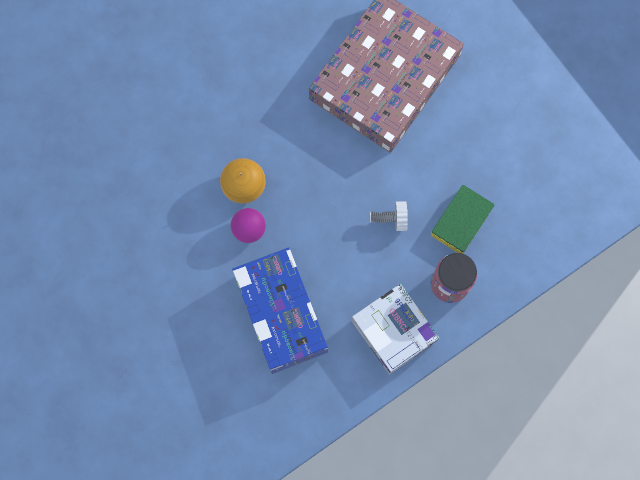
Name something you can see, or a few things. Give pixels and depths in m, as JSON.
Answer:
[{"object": "bolt", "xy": [393, 216], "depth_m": 1.739}, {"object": "ball", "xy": [248, 225], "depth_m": 1.710}]

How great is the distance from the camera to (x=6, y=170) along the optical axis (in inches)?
70.49

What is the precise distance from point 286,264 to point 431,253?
0.24 m

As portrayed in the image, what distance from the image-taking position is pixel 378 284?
5.724ft

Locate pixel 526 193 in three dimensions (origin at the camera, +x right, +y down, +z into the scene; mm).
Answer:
(339, -76, 1777)

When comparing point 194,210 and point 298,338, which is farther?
point 194,210

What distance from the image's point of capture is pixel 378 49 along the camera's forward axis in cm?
177.5

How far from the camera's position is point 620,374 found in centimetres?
233.9

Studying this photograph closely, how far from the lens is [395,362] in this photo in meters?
1.67

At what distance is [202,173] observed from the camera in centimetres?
178.7

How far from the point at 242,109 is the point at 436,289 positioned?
44.6 cm

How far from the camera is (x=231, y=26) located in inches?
72.62

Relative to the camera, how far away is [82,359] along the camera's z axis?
1.72 metres

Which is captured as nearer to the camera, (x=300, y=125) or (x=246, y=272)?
(x=246, y=272)

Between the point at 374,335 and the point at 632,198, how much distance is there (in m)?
0.49

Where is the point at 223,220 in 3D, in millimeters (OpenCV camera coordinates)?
(-158, -32, 1770)

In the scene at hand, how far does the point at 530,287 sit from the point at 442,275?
0.19m

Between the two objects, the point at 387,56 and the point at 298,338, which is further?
the point at 387,56
